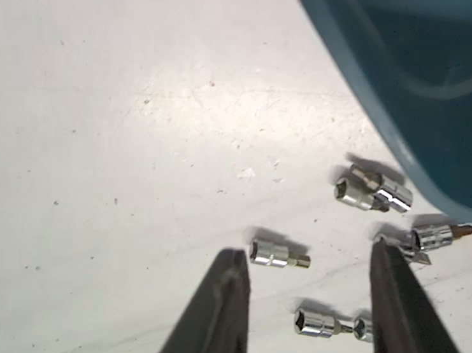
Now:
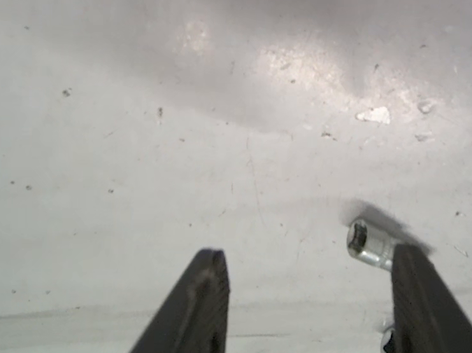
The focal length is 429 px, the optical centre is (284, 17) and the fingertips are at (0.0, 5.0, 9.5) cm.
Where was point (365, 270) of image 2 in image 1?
[270, 271]
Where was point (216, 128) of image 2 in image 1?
[152, 203]
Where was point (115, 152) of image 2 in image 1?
[91, 232]
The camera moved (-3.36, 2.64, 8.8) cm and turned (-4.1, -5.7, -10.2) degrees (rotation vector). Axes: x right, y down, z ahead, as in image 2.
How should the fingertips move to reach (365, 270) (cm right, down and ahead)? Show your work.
In image 1: (270, 271)
Lens distortion: small
With the camera's turn undone = (270, 271) rotated by (4.1, 5.7, 10.2) degrees = (272, 228)
Disparity in x = 272 − 365 = -93 px
Pixels from centre = 272 − 284 = -12 px
Depth = (focal length × move right − pixels from centre × move ahead) ÷ disparity = (429 × (-3.36) − (-12) × 8.8) ÷ (-93) = (-1441.44 − (-105.6)) ÷ (-93) = -1335.84 ÷ (-93) = 14.4 cm
Right of the camera ≈ 2.7 cm
Down from the camera ≈ 8.0 cm
From the fingertips = (right, down, depth) − fingertips = (2.7, 8.0, 14.4) − (0.0, 5.0, 9.5) = (2.7, 3.0, 4.9) cm
If I closed now, would that point be between the fingertips? no
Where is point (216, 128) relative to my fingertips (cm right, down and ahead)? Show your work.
In image 1: (152, 203)
Lens distortion: small
With the camera's turn undone = (152, 203) rotated by (4.1, 5.7, 10.2) degrees = (174, 142)
Disparity in x = 174 − 216 = -42 px
Pixels from centre = 174 − 284 = -110 px
Depth = (focal length × move right − pixels from centre × move ahead) ÷ disparity = (429 × (-3.36) − (-110) × 8.8) ÷ (-42) = (-1441.44 − (-968)) ÷ (-42) = -473.44 ÷ (-42) = 11.3 cm
Right of the camera ≈ -1.8 cm
Down from the camera ≈ 2.7 cm
From the fingertips = (right, down, depth) − fingertips = (-1.8, 2.7, 11.3) − (0.0, 5.0, 9.5) = (-1.8, -2.3, 1.8) cm
If I closed now, would that point be between the fingertips? no
